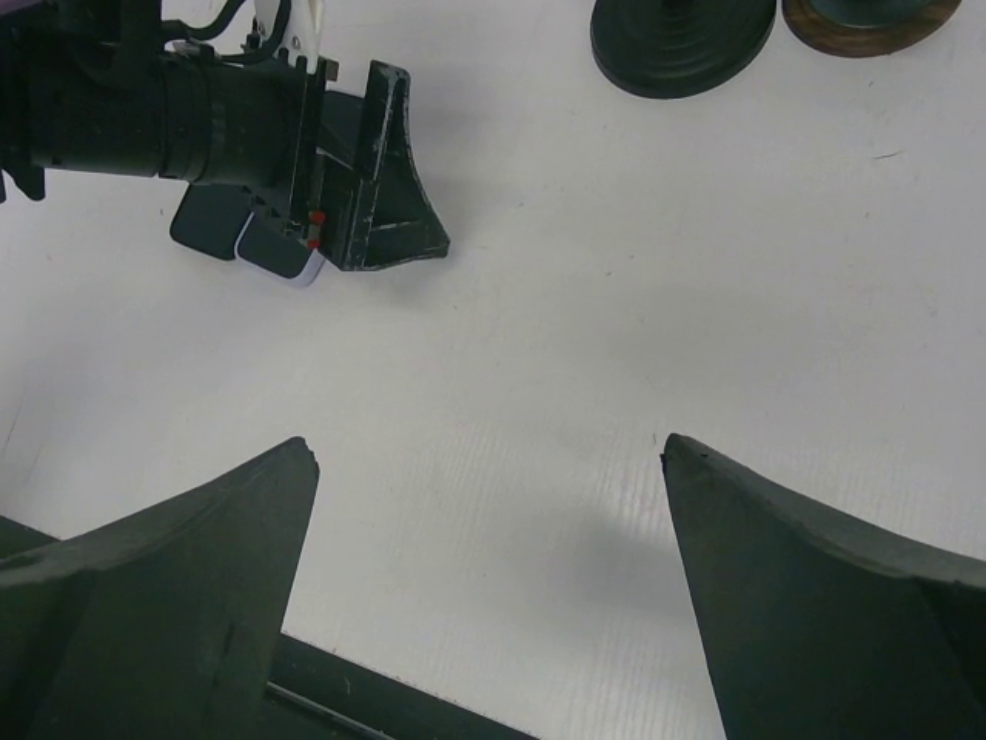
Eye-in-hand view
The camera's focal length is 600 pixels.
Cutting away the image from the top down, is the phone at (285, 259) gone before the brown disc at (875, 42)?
no

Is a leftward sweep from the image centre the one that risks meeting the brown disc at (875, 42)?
no

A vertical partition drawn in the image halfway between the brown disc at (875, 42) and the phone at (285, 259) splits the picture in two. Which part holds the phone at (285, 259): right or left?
left

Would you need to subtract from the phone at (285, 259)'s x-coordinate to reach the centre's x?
no

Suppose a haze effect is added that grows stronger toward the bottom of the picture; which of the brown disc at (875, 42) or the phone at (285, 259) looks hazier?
the phone

